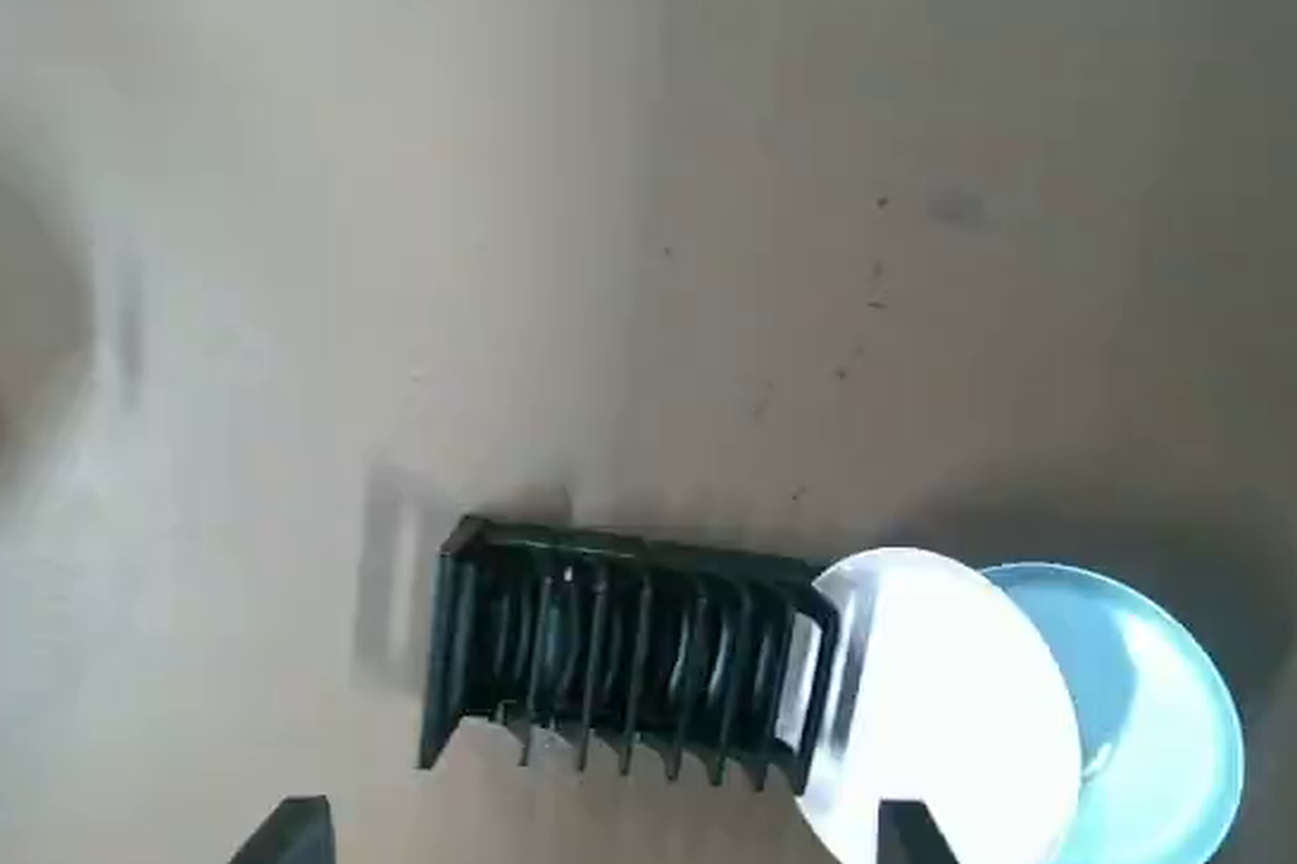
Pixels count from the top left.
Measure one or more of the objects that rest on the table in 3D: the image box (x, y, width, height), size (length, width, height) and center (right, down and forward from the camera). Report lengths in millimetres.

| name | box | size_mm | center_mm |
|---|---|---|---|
| black dish rack | [419, 516, 421, 277] | [214, 131, 73] | [-6, 126, 505] |

